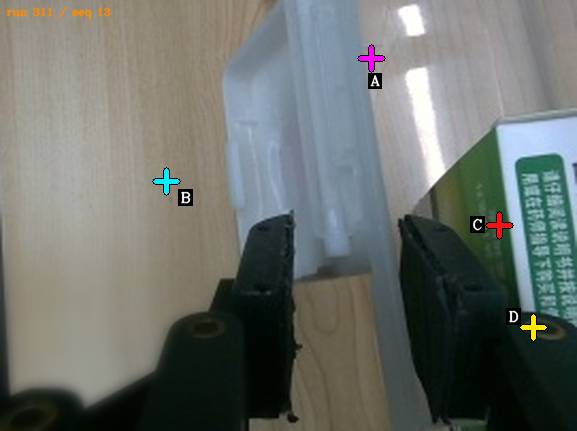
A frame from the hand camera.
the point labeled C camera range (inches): 3
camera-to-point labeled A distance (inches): 7
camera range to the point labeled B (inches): 8
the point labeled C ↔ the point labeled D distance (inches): 1
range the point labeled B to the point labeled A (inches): 4
